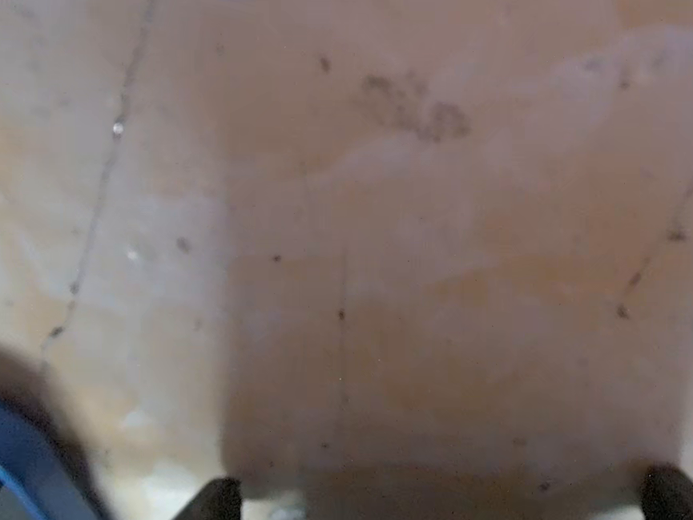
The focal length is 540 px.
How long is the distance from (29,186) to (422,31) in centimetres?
5.2

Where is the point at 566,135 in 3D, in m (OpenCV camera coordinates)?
(0.025, -0.013, 0.056)

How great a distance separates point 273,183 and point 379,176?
13 mm

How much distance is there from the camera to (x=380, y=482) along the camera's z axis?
0.101 metres

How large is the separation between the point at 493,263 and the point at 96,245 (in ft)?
0.171

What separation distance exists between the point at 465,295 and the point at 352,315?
0.054ft

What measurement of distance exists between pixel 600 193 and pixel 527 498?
0.203 ft

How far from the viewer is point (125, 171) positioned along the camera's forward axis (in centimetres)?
7.0

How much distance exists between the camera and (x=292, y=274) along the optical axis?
0.076 m

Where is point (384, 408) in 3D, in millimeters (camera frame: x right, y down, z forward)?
(7, 22, 89)

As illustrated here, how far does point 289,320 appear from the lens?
0.081 meters

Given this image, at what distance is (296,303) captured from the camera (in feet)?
0.258

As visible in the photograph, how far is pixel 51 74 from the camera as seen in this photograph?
0.211ft

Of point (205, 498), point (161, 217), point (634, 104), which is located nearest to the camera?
point (634, 104)

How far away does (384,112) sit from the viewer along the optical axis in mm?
59

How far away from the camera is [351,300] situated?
0.077m

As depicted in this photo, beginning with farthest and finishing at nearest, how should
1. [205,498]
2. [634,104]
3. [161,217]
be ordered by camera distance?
[205,498], [161,217], [634,104]

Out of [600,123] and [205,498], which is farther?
[205,498]

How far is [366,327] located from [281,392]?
0.065 feet

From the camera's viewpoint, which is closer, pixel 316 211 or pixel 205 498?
pixel 316 211

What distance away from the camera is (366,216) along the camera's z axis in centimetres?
6.8

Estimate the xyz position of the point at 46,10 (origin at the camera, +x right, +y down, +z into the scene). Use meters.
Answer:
(-0.030, -0.024, 0.060)

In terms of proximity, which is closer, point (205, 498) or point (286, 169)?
point (286, 169)
